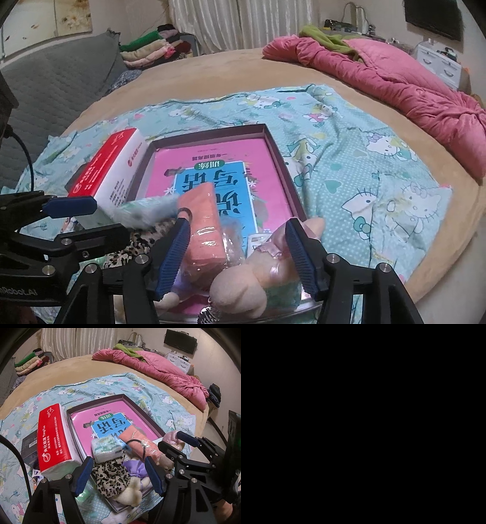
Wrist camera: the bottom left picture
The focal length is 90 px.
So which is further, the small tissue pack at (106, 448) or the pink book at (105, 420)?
pink book
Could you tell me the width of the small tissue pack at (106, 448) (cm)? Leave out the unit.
5.7
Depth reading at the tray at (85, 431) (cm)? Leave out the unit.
25.0
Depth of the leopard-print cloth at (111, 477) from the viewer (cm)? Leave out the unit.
15.3
